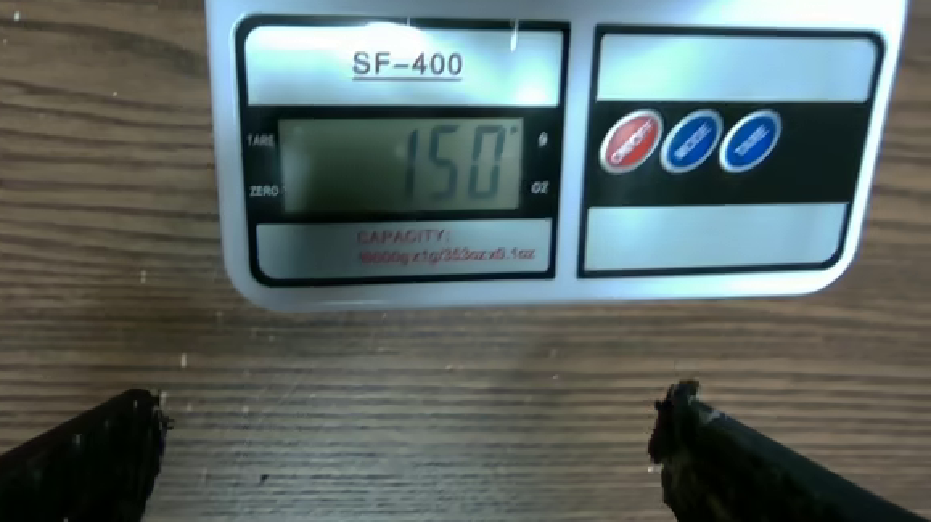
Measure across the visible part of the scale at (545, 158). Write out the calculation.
Physical size ≈ 15.1 cm
Opposite edges: (216, 128), (881, 128)
Size in the image = 881 - 216 = 665 px
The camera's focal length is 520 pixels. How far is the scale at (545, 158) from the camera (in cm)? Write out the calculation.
Distance from the camera = focal length * physical size / size in the image = 520 * 15.1 / 665 = 11.8 cm
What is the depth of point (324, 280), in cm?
11.5
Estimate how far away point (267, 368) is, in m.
0.131
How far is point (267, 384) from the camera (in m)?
0.132
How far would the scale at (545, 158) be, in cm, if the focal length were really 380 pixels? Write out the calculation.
Distance from the camera = focal length * physical size / size in the image = 380 * 15.1 / 665 = 8.6 cm
